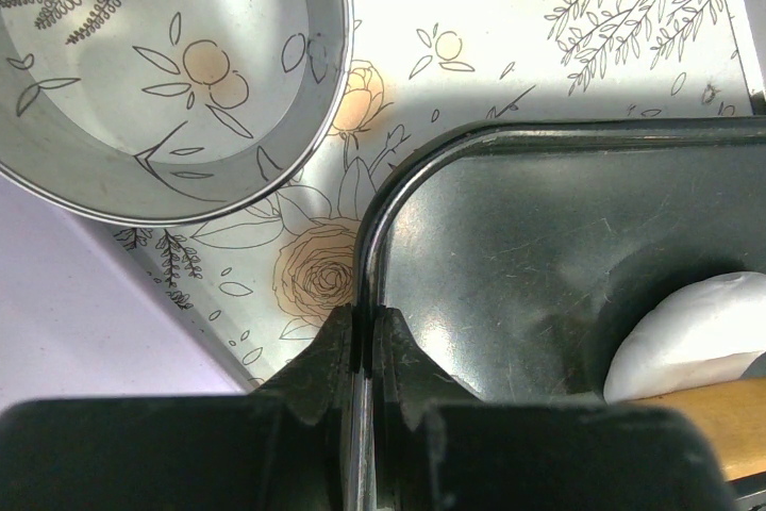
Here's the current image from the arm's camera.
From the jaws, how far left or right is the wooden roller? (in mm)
166 right

